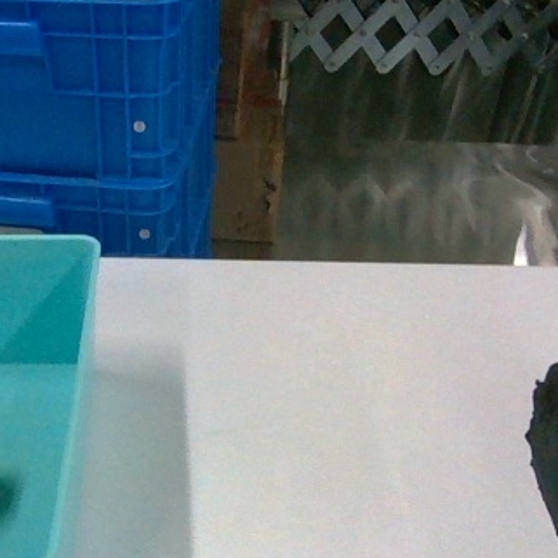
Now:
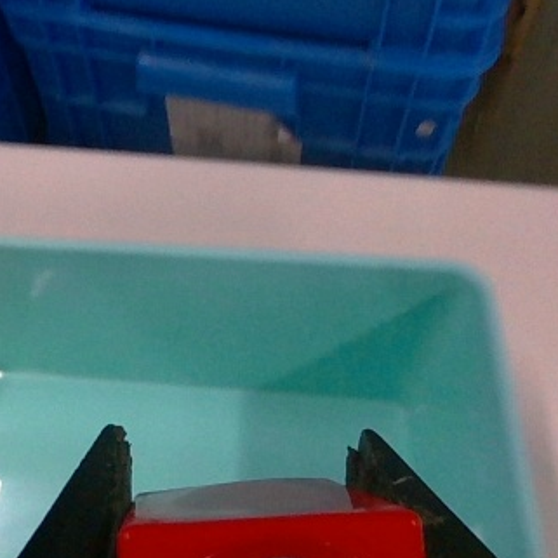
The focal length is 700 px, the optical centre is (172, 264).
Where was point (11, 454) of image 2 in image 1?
out of view
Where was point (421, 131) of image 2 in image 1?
[142, 235]
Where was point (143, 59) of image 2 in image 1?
out of view
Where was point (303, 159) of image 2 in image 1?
hidden
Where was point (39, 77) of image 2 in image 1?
out of view
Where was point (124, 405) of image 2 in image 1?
out of view
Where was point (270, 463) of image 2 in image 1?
out of view
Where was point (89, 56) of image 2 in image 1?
out of view
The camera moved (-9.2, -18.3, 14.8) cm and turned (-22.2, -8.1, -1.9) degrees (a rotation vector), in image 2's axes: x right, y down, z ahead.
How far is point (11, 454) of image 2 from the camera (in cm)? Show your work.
Match in image 1: out of view, so can't triangulate
Depth by eye ~ 32.4 cm
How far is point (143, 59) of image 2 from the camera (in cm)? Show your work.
Match in image 1: out of view, so can't triangulate
Depth by eye ~ 44.4 cm
